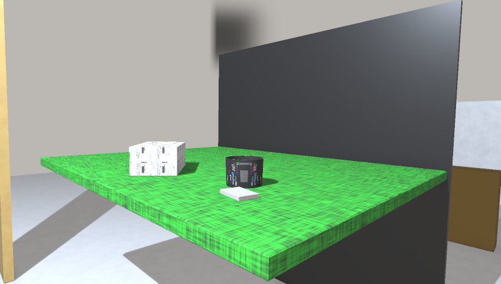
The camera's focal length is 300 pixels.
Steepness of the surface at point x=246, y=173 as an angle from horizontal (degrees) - 88°
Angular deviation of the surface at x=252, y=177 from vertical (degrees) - 2°
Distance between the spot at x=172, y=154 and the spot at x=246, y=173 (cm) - 23.9cm
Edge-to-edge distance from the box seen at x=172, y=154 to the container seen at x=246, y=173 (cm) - 15.9cm
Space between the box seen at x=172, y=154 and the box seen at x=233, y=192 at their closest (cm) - 22.8cm
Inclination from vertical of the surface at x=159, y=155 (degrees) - 0°
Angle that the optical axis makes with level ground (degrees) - 4°
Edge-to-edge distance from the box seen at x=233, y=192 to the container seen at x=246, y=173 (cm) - 2.4cm
